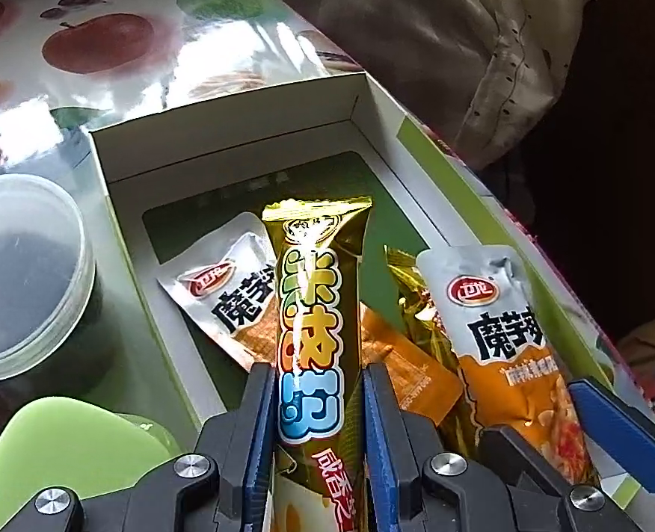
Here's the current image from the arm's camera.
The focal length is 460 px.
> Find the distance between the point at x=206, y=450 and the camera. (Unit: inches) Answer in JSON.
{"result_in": 3.3}
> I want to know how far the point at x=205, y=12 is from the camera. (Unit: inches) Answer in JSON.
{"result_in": 12.0}
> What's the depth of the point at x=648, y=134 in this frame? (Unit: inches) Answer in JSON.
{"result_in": 25.4}
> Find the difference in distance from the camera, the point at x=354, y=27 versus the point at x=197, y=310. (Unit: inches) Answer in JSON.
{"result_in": 13.3}
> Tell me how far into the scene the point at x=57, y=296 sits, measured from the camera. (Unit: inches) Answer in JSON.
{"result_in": 4.4}
